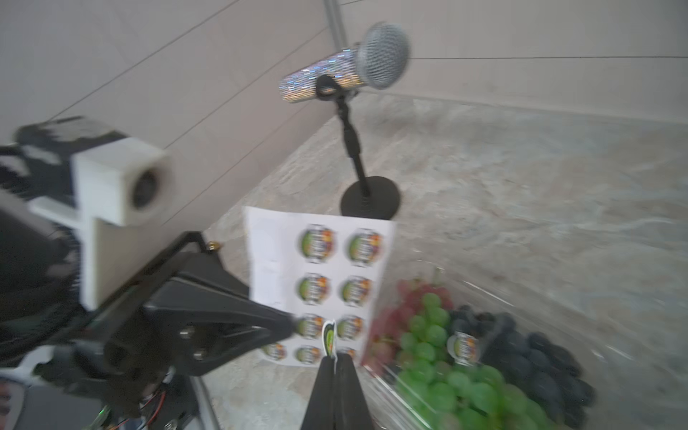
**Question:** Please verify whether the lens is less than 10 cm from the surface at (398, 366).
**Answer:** no

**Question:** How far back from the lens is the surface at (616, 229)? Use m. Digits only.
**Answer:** 0.298

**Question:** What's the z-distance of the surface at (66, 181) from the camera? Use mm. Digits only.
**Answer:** 105

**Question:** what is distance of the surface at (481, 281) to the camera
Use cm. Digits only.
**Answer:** 31.7

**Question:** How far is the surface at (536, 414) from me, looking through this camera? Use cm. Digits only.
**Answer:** 18.6

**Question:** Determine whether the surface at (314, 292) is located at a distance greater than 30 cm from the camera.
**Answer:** no

